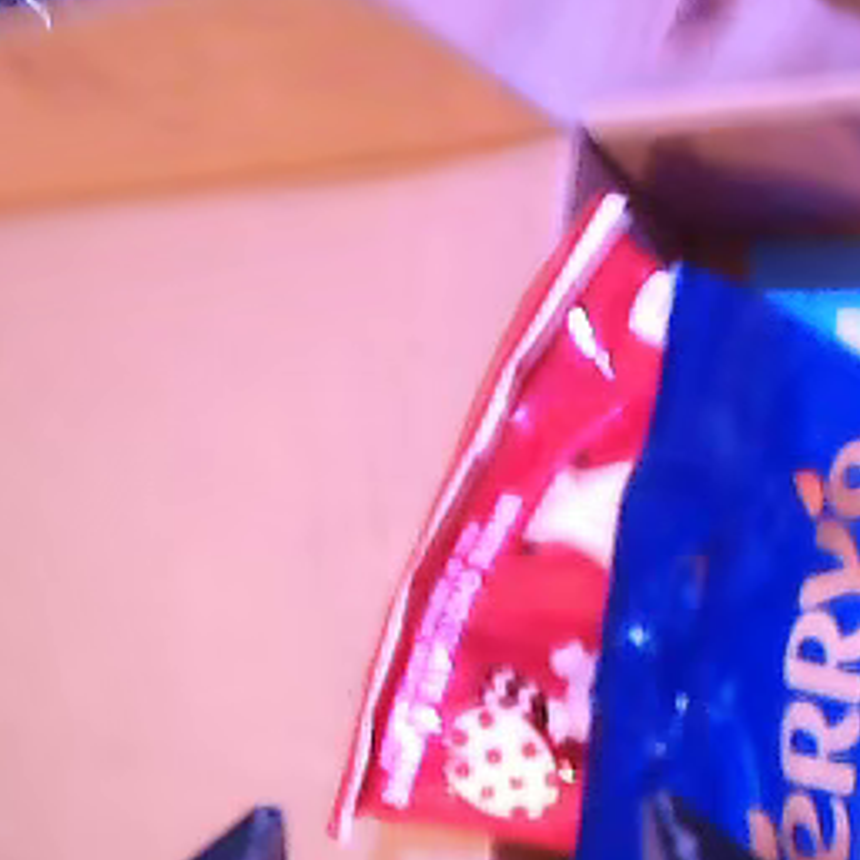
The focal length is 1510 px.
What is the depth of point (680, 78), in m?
0.359
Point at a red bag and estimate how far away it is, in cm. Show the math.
Position in the image: (473, 727)
Edge pixels: (455, 825), (557, 255)
Span in the image = √((557 - 455)² + (825 - 255)²) = 579 px
Actual span ≈ 10.5 cm
Distance = focal length · actual span / span in the image = 1510 · 10.5 / 579 = 27.4 cm
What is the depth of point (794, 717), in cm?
24.4
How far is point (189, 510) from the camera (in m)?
0.324
